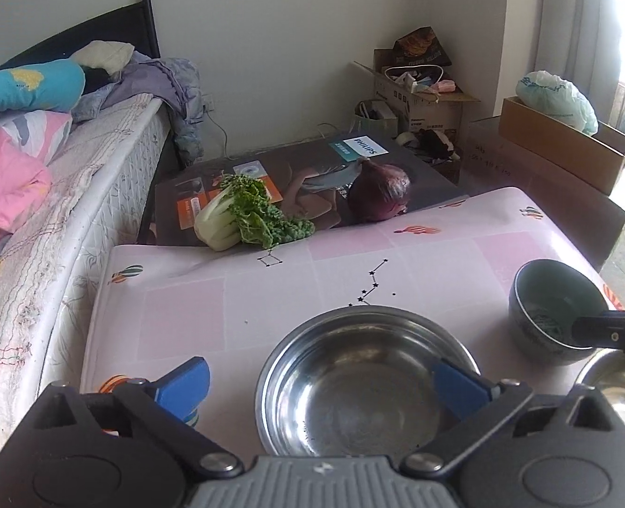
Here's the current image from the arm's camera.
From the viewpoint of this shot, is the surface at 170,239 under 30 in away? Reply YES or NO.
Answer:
YES
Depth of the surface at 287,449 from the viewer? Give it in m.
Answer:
The camera is 0.209 m from the surface at 287,449.
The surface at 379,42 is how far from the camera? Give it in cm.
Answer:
Its depth is about 149.9 cm.
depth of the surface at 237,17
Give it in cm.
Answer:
Depth: 129.5 cm.
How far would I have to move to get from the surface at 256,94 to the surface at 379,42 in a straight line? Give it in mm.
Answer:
The distance is about 668 mm.
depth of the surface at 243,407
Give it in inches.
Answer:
Roughly 10.8 in from the viewpoint.
